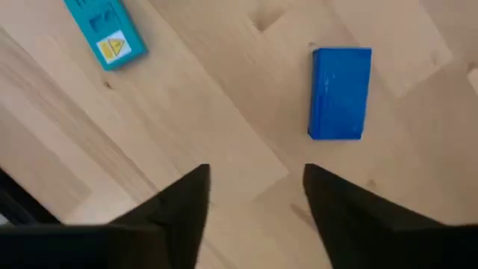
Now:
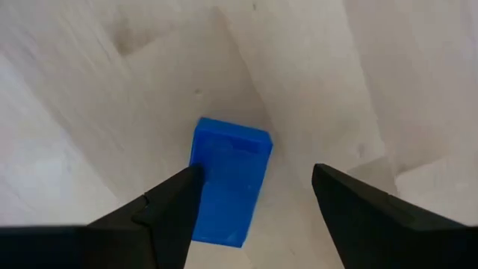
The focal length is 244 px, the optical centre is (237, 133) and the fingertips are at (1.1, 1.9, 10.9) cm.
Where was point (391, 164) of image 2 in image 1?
[462, 64]
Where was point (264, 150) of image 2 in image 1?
[367, 54]
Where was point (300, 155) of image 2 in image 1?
[389, 70]
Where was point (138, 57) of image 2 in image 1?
[270, 29]
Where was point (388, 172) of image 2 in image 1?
[460, 71]
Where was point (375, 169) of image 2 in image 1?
[448, 70]
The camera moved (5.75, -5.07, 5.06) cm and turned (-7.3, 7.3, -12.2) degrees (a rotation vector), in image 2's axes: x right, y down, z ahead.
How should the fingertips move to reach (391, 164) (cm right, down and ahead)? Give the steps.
Match in image 1: (462, 64)
Lens distortion: small
Without the rotation = (462, 64) rotated by (7.3, -7.3, 12.2) degrees = (427, 82)
Parallax in y = 82 - 164 = -82 px
Pixels from centre = 82 - 133 = -51 px
Depth = (focal length * move down - pixels from centre * move ahead) / parallax = (244 * (-5.07) - (-51) * 5.06) / (-82) = (-1237.08 - (-258.06)) / (-82) = -979.02 / (-82) = 11.9 cm
Right of the camera = (x - centre x) * depth / focal length = (391 - 237) * 11.9 / 244 = 7.5 cm
Down from the camera = (y - centre y) * depth / focal length = (164 - 133) * 11.9 / 244 = 1.5 cm
From the fingertips = (right, down, depth) - fingertips = (7.5, 1.5, 11.9) - (1.1, 1.9, 10.9) = (6.4, -0.4, 1.0) cm
Between the fingers? no
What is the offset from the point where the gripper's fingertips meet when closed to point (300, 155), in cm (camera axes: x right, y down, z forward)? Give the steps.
Match in image 1: (389, 70)
Lens distortion: small
Without the rotation = (389, 70) rotated by (7.3, -7.3, 12.2) degrees = (365, 71)
Parallax in y = 71 - 155 = -84 px
Pixels from centre = 71 - 133 = -62 px
Depth = (focal length * move down - pixels from centre * move ahead) / parallax = (244 * (-5.07) - (-62) * 5.06) / (-84) = (-1237.08 - (-313.72)) / (-84) = -923.36 / (-84) = 11.0 cm
Right of the camera = (x - centre x) * depth / focal length = (300 - 237) * 11.0 / 244 = 2.8 cm
Down from the camera = (y - centre y) * depth / focal length = (155 - 133) * 11.0 / 244 = 1.0 cm
From the fingertips = (right, down, depth) - fingertips = (2.8, 1.0, 11.0) - (1.1, 1.9, 10.9) = (1.7, -0.9, 0.1) cm
Between the fingers? yes
